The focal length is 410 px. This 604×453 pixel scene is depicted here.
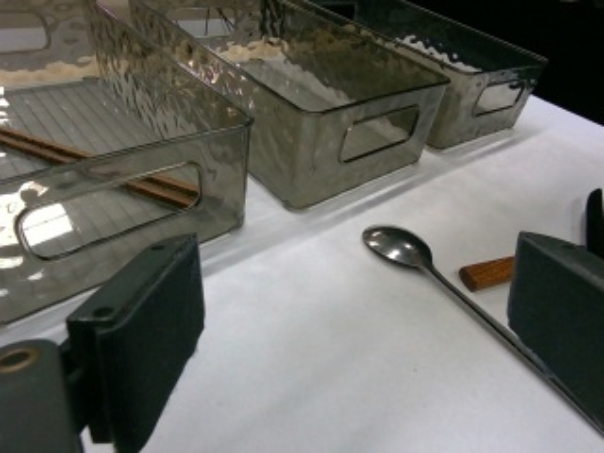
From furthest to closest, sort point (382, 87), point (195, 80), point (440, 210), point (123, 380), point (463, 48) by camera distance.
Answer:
point (463, 48) > point (382, 87) > point (440, 210) > point (195, 80) > point (123, 380)

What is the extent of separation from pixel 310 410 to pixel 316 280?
0.08 meters

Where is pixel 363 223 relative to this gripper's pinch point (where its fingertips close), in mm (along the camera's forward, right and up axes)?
(179, 28, 10)

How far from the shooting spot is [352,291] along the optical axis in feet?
0.79

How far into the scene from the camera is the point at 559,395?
0.20 m

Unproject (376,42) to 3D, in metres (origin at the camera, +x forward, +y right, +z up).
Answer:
(0.367, 0.068, 0.167)

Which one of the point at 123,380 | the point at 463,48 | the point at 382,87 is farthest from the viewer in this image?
the point at 463,48

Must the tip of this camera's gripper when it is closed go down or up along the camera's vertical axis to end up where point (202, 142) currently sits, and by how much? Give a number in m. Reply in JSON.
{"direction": "up", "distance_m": 0.050}

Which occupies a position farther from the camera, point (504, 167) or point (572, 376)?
point (504, 167)

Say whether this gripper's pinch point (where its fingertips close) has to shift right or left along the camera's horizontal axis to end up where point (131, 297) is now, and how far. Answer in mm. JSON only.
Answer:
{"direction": "left", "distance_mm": 45}

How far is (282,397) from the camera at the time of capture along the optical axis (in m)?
0.19

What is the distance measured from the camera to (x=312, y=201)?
0.957 ft

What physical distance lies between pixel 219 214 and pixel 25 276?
10.1cm

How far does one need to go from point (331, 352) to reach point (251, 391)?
0.04 metres

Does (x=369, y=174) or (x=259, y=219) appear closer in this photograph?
(x=259, y=219)

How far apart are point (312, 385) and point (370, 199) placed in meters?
0.16

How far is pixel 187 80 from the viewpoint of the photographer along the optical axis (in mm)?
266

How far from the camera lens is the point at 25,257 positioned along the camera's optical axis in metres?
0.18

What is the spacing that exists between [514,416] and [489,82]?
28.4 cm

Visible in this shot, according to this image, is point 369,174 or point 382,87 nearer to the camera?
point 369,174

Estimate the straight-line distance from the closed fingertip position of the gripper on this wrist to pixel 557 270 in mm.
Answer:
49

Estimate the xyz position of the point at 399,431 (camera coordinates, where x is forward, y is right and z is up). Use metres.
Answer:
(0.181, 0.044, -0.092)

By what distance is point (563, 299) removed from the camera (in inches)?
3.02

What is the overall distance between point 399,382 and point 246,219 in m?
0.14

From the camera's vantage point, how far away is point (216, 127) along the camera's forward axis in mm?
259

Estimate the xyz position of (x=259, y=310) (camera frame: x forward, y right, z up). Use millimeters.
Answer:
(223, -23, -45)

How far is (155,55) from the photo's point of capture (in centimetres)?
29.0
